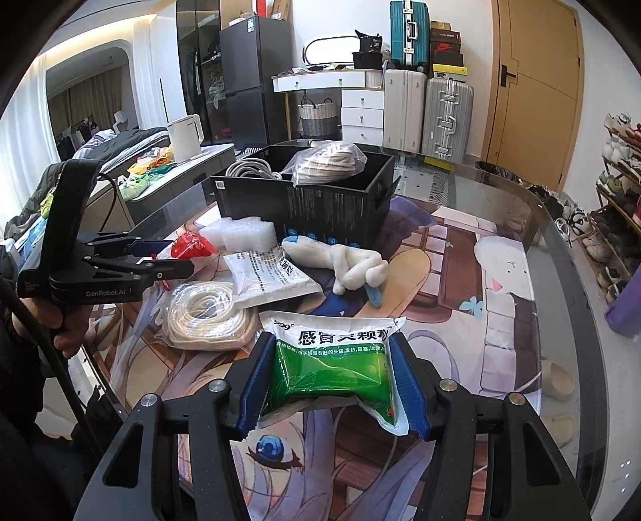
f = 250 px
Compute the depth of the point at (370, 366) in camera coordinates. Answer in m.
Roughly 0.103 m from the viewpoint.
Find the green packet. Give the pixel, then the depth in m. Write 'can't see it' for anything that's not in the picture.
(341, 369), 0.103 m
